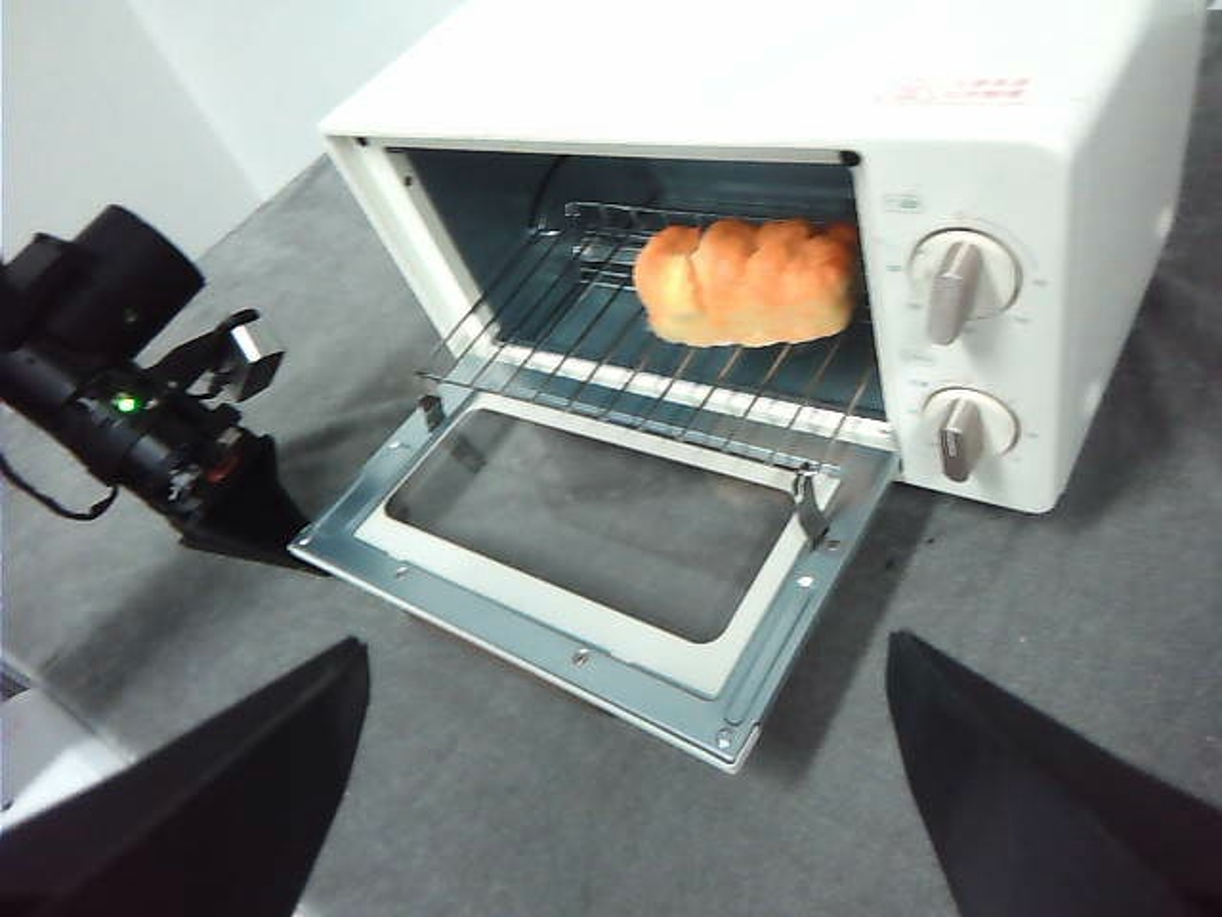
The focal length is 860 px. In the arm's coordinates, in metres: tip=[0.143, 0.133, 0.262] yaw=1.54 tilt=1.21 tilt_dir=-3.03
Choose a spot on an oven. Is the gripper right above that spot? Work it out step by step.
Oven: at (613, 505)
Going straight down, the gripper lands: below the image
Error right in the image: about -0.094 m
Error up in the image: about 0.266 m
Image right, in the arm's axes = (cos(yaw), sin(yaw)) = (cos(1.54), sin(1.54)) = (0.031, 1.000)
Image up, in the arm's axes = (-sin(yaw), cos(yaw)) = (-1.000, 0.031)
Move = error right * image right + error up * image up = -0.094 * (0.031, 1.000) + 0.266 * (-1.000, 0.031) = (-0.269, -0.086) m
Goal = tip + move = (0.143, 0.133) + (-0.269, -0.086) = (-0.126, 0.047) m
Distance to move = sqrt((-0.269)^2 + (-0.086)^2) = 0.282 m
Lined up (within 0.02 m)? 0.282 >= 0.02, so no
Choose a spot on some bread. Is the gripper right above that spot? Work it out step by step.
Bread: at (736, 281)
Going straight down, the gripper lands: below the image
Error right in the image: about 0.009 m
Error up in the image: about 0.273 m
Image right, in the arm's axes = (cos(yaw), sin(yaw)) = (cos(1.54), sin(1.54)) = (0.031, 1.000)
Image up, in the arm's axes = (-sin(yaw), cos(yaw)) = (-1.000, 0.031)
Move = error right * image right + error up * image up = 0.009 * (0.031, 1.000) + 0.273 * (-1.000, 0.031) = (-0.273, 0.017) m
Goal = tip + move = (0.143, 0.133) + (-0.273, 0.017) = (-0.130, 0.150) m
Distance to move = sqrt((-0.273)^2 + 0.017^2) = 0.274 m
Lined up (within 0.02 m)? 0.274 >= 0.02, so no
